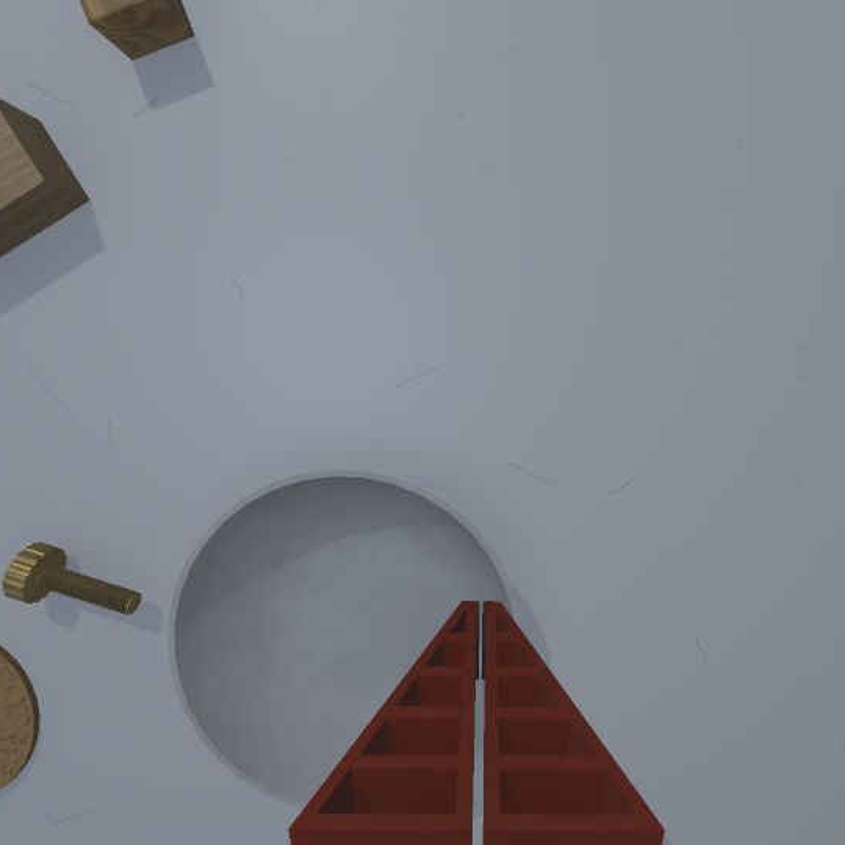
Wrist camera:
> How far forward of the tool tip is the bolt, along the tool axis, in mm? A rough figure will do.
122 mm along the approach axis.
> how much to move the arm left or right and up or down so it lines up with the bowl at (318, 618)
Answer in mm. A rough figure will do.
Go 88 mm to the left and 115 mm down.
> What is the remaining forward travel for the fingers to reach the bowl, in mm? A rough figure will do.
123 mm in the pointing direction.
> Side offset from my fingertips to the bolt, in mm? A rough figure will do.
Best guess: 217 mm to the left.
